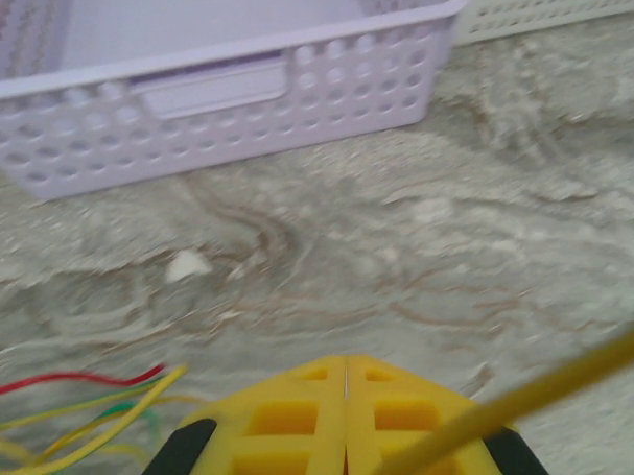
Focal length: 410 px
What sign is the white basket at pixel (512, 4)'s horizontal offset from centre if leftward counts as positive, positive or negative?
negative
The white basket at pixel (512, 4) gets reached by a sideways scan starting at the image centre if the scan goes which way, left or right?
right
